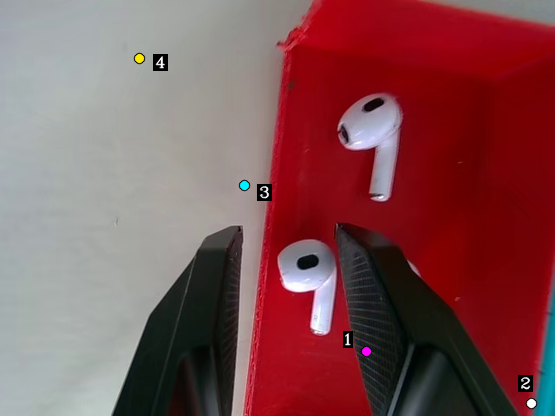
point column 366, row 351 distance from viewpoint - 0.08 m
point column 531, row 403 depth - 0.11 m
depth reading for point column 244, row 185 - 0.13 m
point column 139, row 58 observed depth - 0.12 m
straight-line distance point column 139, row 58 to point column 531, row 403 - 0.18 m
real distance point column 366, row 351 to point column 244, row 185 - 0.07 m
